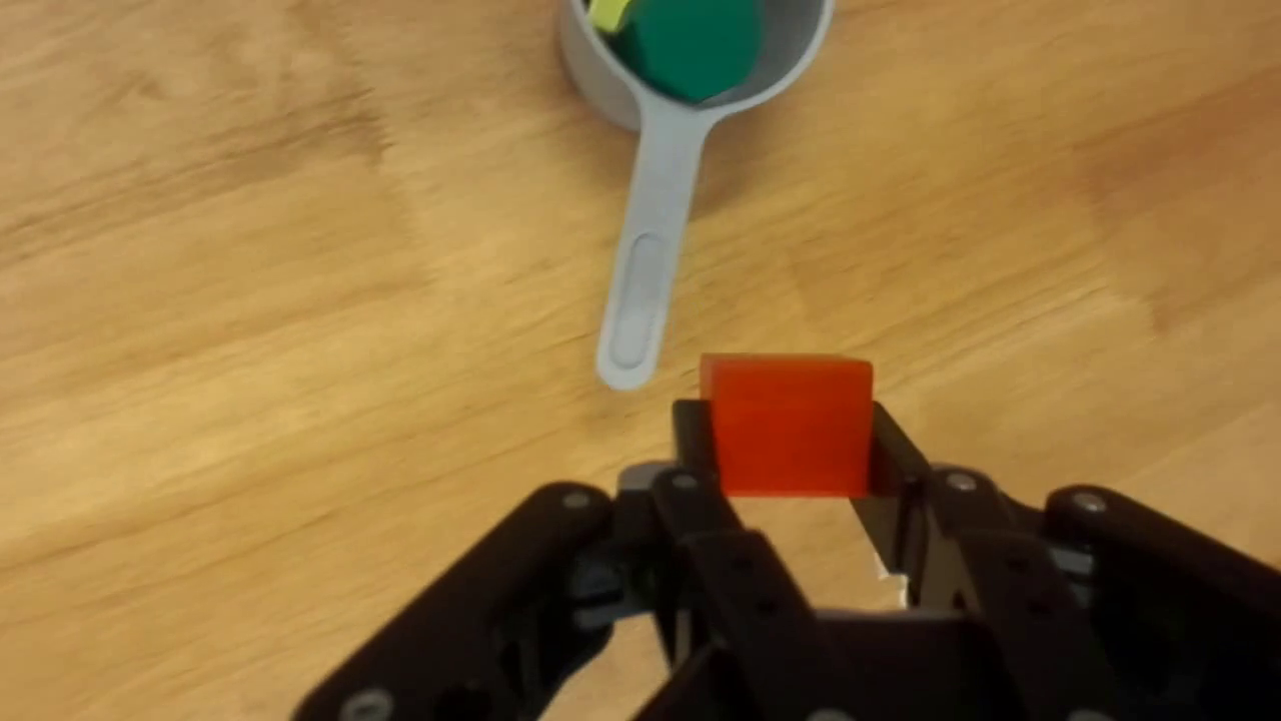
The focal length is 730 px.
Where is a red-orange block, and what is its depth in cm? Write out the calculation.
Position in the image: (794, 428)
Opposite edges: (711, 424), (872, 426)
Span in the image = sqrt((872 - 711)**2 + (426 - 424)**2) = 161 px
Real span ~ 3.3 cm
Depth = focal length * real span / span in the image = 730 * 3.3 / 161 = 15.0 cm
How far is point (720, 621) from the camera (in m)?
0.086
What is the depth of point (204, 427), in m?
0.246
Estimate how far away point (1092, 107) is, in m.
0.328
